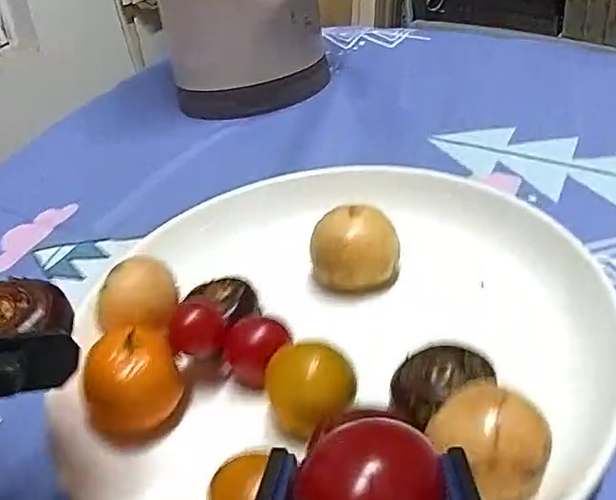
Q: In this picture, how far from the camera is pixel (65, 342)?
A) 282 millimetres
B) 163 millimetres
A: B
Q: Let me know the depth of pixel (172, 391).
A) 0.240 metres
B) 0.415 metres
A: A
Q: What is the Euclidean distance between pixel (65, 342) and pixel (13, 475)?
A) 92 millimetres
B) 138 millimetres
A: B
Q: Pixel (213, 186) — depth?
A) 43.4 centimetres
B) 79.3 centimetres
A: A
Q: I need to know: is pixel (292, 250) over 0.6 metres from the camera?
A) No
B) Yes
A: A
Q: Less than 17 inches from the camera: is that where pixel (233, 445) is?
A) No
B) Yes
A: B
